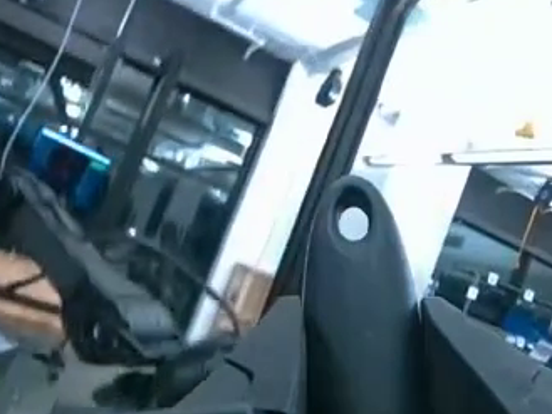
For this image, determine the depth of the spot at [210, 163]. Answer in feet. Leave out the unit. 13.6
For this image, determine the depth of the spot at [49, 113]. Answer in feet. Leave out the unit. 11.8
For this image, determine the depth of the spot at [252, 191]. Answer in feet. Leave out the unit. 13.7
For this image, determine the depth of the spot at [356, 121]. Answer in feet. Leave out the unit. 1.9
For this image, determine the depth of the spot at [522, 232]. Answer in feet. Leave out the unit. 14.8
